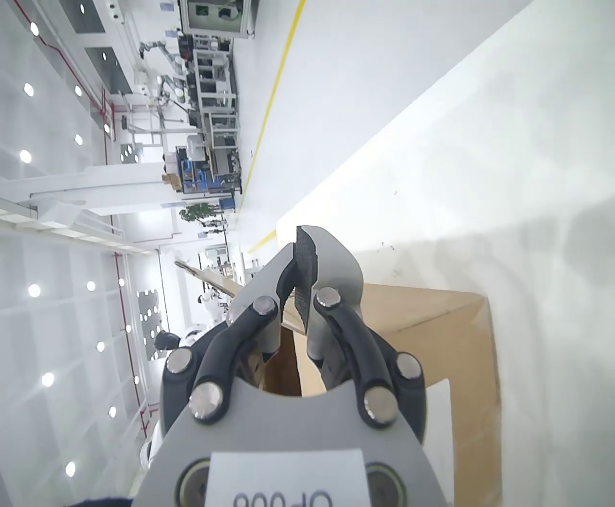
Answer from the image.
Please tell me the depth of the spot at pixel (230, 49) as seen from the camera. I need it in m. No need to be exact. 4.21 m
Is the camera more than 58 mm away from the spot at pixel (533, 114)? yes
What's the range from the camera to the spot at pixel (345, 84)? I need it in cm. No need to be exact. 131 cm
